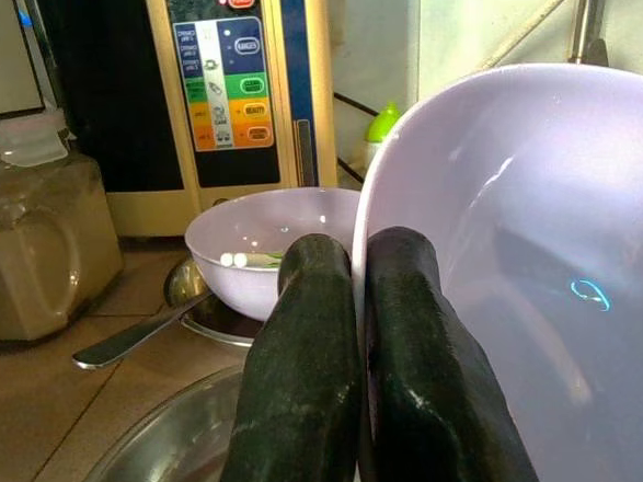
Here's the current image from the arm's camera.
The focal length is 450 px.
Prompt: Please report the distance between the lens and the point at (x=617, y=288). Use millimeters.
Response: 148 millimeters.

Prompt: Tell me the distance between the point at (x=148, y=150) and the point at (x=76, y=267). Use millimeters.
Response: 117 millimeters.

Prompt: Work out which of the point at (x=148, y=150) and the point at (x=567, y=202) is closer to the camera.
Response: The point at (x=567, y=202).

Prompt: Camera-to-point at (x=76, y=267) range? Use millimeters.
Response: 299 millimeters.

